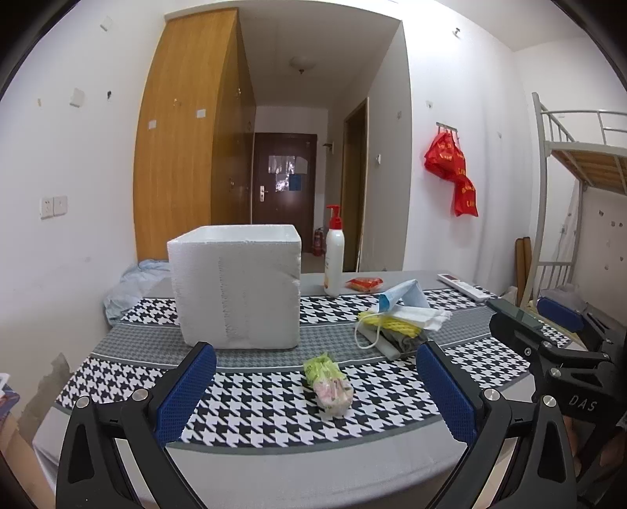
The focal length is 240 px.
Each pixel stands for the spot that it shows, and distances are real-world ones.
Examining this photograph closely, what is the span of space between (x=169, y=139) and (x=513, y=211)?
2.827 meters

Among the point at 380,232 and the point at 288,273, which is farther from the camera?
the point at 380,232

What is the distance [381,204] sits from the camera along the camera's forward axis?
1.875 m

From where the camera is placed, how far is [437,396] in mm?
82

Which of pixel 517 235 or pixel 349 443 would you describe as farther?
pixel 517 235

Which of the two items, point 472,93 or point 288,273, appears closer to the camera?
point 288,273

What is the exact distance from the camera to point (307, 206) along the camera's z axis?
3947mm

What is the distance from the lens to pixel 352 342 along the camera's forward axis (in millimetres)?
369

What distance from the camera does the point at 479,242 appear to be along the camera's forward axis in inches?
64.81

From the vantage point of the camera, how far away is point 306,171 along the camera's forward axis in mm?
3763

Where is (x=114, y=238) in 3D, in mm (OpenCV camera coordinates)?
(-1199, -205, 1060)

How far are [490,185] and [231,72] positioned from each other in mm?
2270

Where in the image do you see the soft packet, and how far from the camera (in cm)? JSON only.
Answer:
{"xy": [328, 384], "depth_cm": 23.9}

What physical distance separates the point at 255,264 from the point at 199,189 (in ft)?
4.315

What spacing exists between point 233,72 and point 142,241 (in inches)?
59.27

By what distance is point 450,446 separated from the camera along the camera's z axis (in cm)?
16.9

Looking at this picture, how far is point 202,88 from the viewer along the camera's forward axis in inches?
43.08

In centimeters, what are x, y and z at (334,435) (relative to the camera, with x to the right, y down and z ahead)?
(2.0, 16.3, 20.1)
